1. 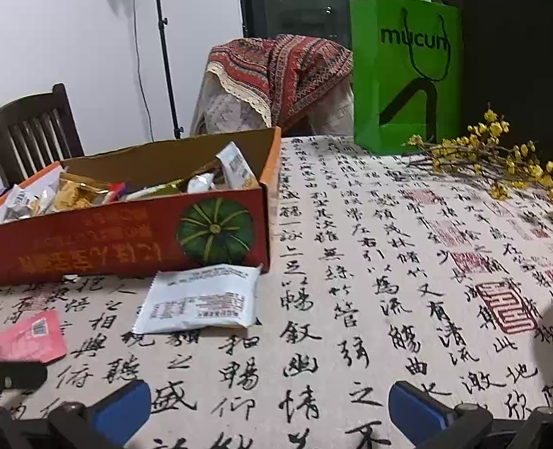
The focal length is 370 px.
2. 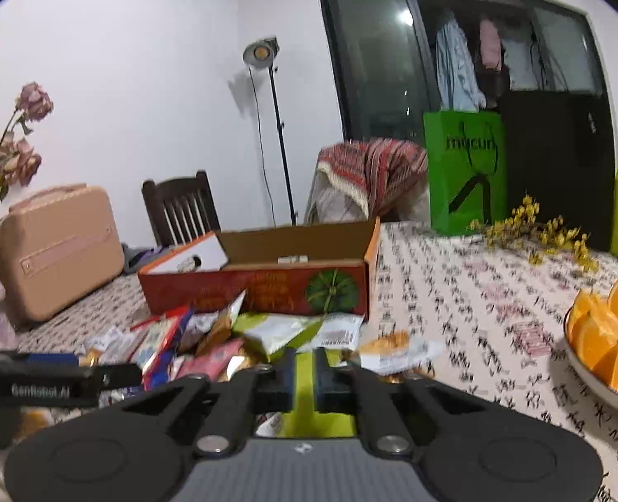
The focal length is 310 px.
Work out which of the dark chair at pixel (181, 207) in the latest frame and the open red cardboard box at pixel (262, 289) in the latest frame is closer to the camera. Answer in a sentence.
Out of the dark chair at pixel (181, 207) in the latest frame and the open red cardboard box at pixel (262, 289) in the latest frame, closest to the camera is the open red cardboard box.
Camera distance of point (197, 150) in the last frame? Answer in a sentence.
Point (197, 150) in the last frame lies at roughly 135.6 centimetres from the camera.
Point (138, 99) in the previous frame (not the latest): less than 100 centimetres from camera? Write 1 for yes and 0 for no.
0
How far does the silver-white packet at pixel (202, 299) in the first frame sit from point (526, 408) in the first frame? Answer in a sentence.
Point (526, 408) in the first frame and the silver-white packet at pixel (202, 299) in the first frame are 21.4 centimetres apart.
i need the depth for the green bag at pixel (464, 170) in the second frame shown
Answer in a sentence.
Looking through the camera, the green bag at pixel (464, 170) in the second frame shown is about 56.6 centimetres away.
